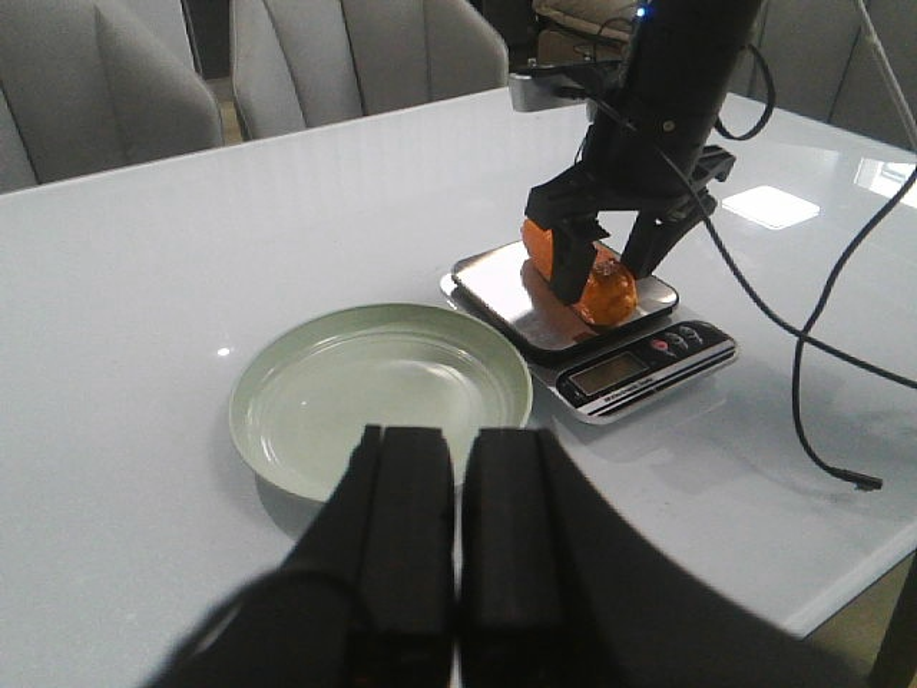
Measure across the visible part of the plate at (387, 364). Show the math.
Real span: about 19.6 cm
Opposite edges: (230, 417), (530, 380)
Span in the image = sqrt((530 - 230)^2 + (417 - 380)^2) = 302 px
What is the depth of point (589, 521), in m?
0.084
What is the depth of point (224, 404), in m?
0.499
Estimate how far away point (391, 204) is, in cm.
75.4
